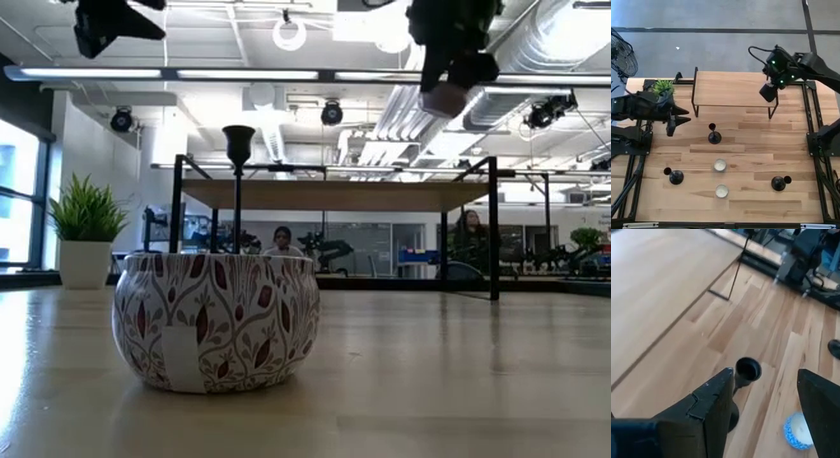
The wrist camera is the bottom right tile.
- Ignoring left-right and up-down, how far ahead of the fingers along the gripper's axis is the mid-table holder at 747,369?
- 13.3 centimeters
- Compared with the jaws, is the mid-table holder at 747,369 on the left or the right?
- left
